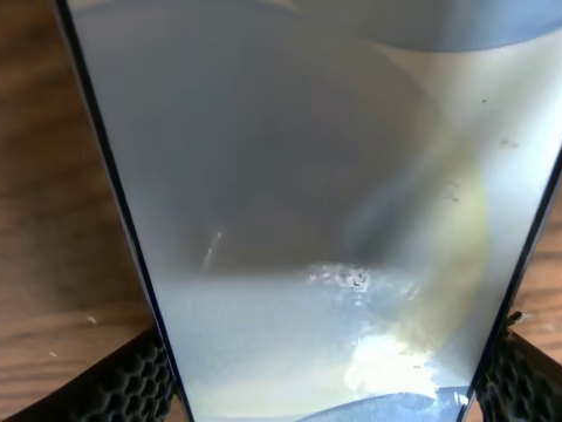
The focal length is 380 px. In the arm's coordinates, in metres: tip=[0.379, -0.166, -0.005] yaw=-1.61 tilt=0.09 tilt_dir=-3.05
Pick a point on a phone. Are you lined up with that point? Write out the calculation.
Phone: pixel (338, 135)
Going straight down, the gripper lands at: (308, 346)
Gap right in the picture: about 0.005 m
Gap up in the picture: about 0.055 m
Picture right, in the arm's axes = (cos(yaw), sin(yaw)) = (cos(-1.61), sin(-1.61)) = (-0.039, -0.999)
Picture up, in the arm's axes = (-sin(yaw), cos(yaw)) = (0.999, -0.039)
Move = gap right * picture right + gap up * picture up = 0.005 * (-0.039, -0.999) + 0.055 * (0.999, -0.039) = (0.055, -0.007) m
Target = tip + move = (0.379, -0.166) + (0.055, -0.007) = (0.434, -0.173) m
Distance to move = sqrt(0.055^2 + (-0.007)^2) = 0.055 m
Lined up (within 0.02 m)? 0.055 >= 0.02, so no
